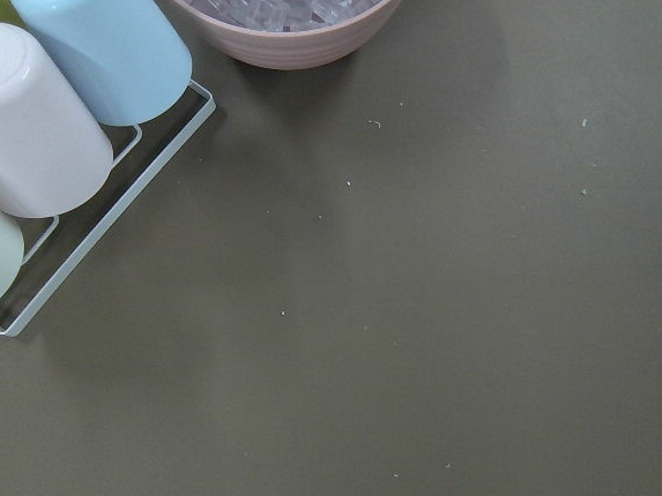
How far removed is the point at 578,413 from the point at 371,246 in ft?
0.610

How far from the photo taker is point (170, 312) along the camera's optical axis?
382mm

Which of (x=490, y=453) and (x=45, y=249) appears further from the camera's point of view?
(x=45, y=249)

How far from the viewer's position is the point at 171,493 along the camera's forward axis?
0.351 m

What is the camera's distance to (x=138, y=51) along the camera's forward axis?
11.61 inches

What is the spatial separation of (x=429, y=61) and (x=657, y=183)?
20.3cm

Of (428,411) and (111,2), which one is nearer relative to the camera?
(111,2)

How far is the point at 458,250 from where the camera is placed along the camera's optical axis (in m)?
0.399

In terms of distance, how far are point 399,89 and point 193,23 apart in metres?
0.165

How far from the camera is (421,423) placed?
0.366 m

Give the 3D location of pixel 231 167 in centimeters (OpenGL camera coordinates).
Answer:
(-7.6, 6.1, -41.2)

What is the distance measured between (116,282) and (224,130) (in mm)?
140

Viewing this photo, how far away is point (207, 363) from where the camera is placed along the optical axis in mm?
373

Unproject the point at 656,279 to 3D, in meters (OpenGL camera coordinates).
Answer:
(0.242, -0.024, -0.396)

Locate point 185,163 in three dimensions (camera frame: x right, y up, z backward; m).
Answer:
(-0.111, 0.065, -0.413)

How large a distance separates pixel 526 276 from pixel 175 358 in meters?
0.259

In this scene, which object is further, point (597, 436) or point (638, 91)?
point (638, 91)

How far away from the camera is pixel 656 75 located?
0.441m

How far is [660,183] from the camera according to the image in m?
0.415

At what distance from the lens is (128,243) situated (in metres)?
0.395

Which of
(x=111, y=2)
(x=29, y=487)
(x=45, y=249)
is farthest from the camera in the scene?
(x=45, y=249)

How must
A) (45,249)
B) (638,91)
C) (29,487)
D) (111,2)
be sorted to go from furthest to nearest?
(638,91) → (45,249) → (29,487) → (111,2)

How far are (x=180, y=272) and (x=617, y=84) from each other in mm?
377
